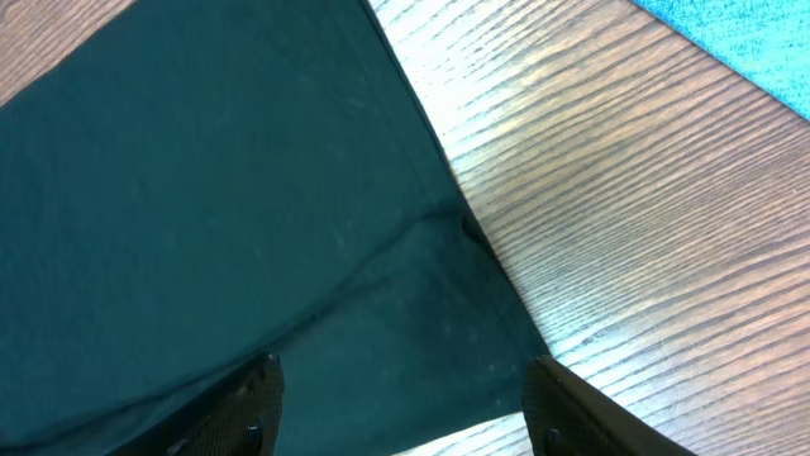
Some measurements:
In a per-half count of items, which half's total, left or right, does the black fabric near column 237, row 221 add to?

Left

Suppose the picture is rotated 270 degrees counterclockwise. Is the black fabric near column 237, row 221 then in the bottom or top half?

Top

